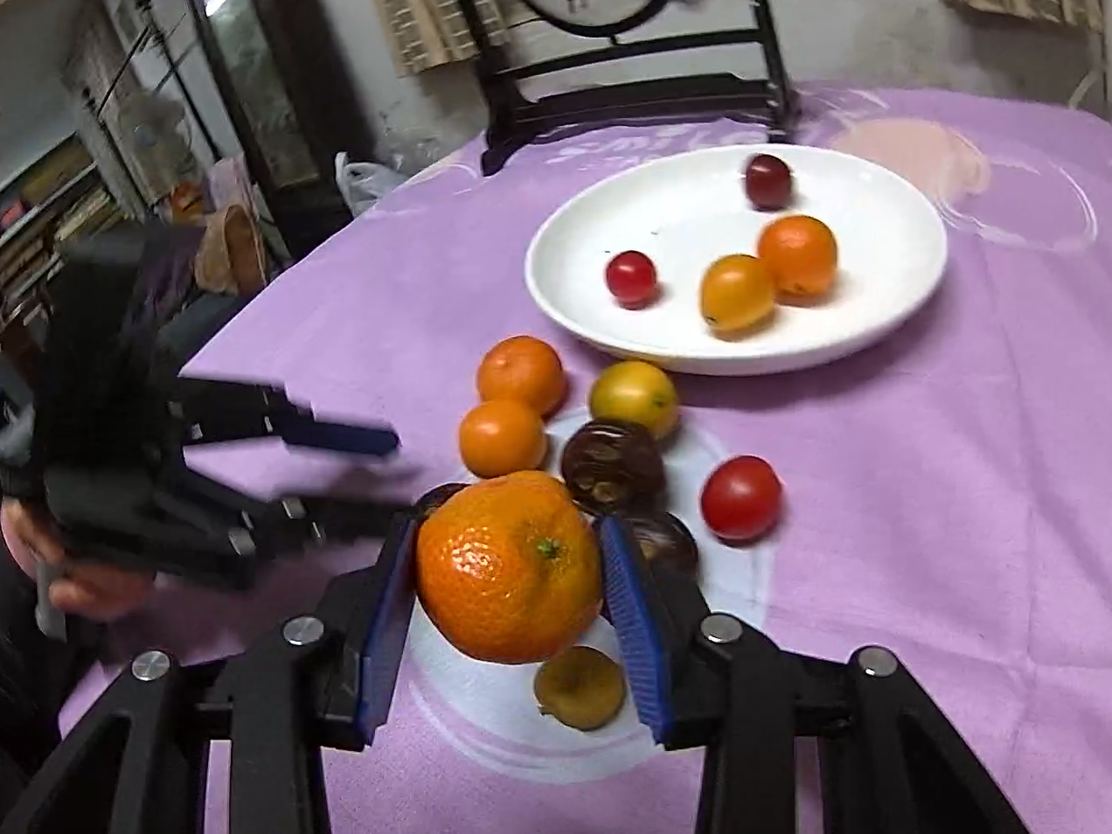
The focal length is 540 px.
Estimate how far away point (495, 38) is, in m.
1.063
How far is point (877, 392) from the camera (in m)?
0.202
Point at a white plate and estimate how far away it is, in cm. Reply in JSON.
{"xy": [684, 209], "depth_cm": 36.2}
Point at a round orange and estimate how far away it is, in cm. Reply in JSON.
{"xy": [510, 584], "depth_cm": 10.2}
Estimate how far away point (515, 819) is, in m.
0.130
